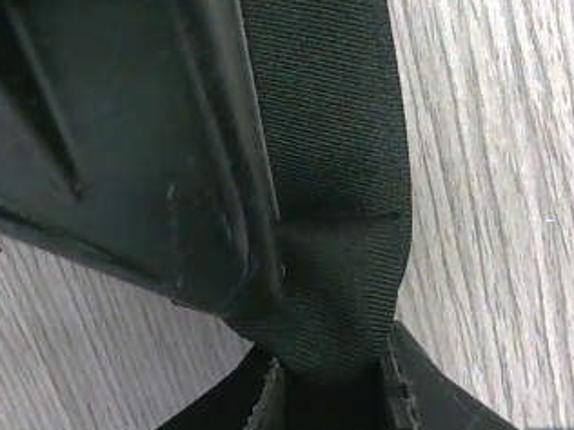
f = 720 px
From the camera, how far is the spot at pixel x=445, y=167 (millimeters)?
140 mm
Who's farther from the camera here, the spot at pixel x=137, y=149 or the spot at pixel x=280, y=58?
The spot at pixel x=280, y=58
I'd like the distance from the camera to the spot at pixel x=455, y=9. (in millimeters)
131 mm
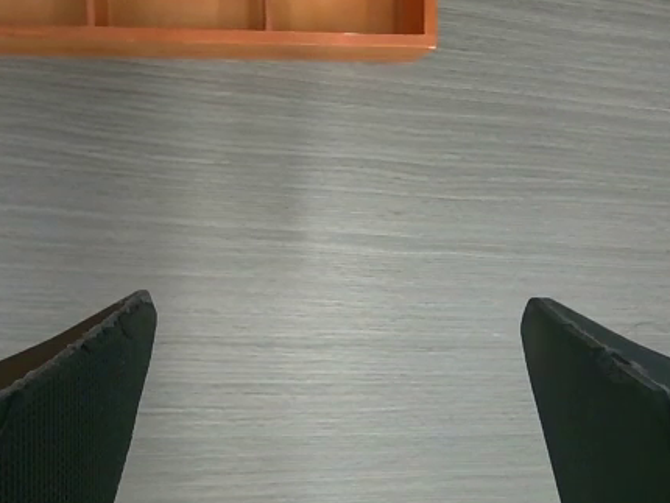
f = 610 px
From the camera, how far is the spot at pixel x=494, y=112 (millimeters)?
381 mm
Who's farther from the camera here, the spot at pixel x=97, y=443 or the spot at pixel x=468, y=463?
The spot at pixel x=468, y=463
I'd like the distance from the camera to the spot at pixel x=557, y=164. (in millimeters)
392 mm
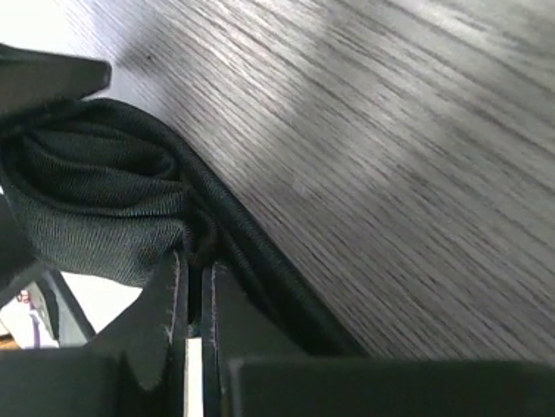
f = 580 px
From the camera, how far is the spot at pixel x=273, y=280 (millimeters)?
133 mm
Who's farther from the camera here, the spot at pixel x=306, y=114 or the spot at pixel x=124, y=6?
The spot at pixel x=124, y=6
I'd like the distance from the camera to the spot at pixel x=206, y=159. (in millimeters)
144 mm
